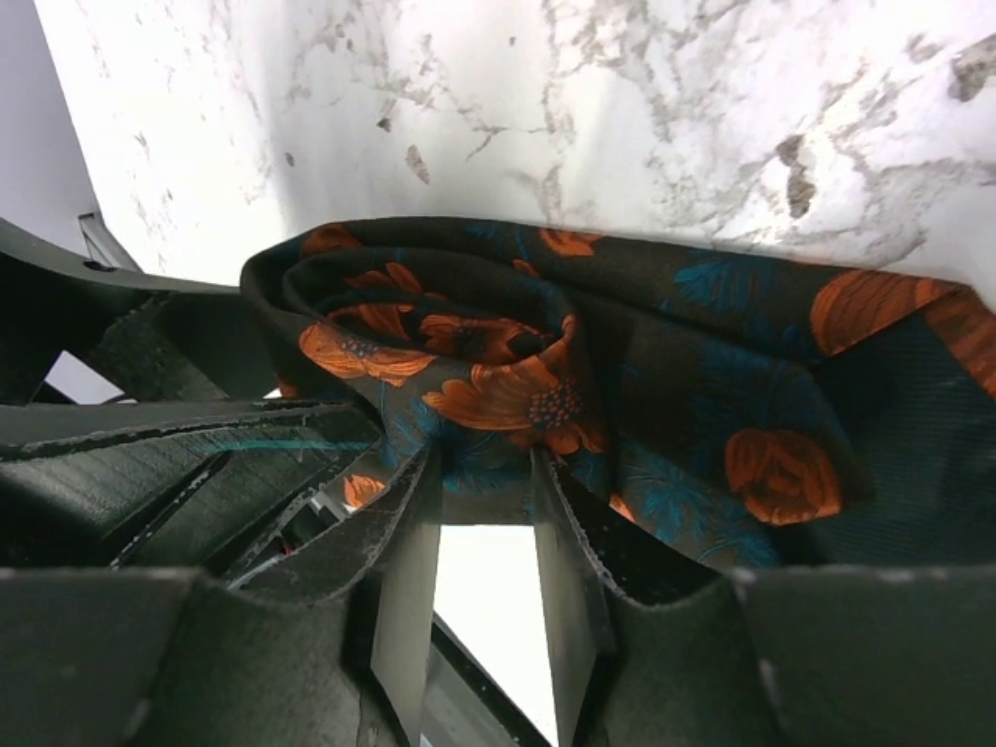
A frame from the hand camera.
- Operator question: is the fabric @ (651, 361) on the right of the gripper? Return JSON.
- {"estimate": true}
